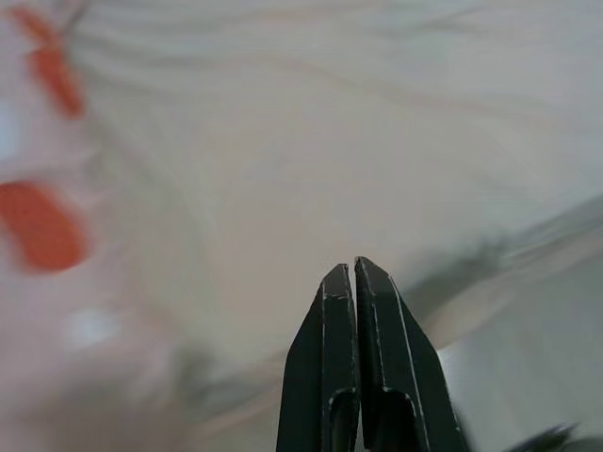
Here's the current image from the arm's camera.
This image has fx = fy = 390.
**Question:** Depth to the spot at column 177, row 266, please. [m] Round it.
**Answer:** 0.36 m

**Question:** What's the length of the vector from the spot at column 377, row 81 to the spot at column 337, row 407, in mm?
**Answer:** 432 mm

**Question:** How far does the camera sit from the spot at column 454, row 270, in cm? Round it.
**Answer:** 37 cm

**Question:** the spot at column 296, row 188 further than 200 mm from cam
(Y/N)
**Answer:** Y

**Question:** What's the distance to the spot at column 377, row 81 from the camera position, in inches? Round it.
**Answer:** 17 in

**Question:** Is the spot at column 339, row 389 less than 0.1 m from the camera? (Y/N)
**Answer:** Y

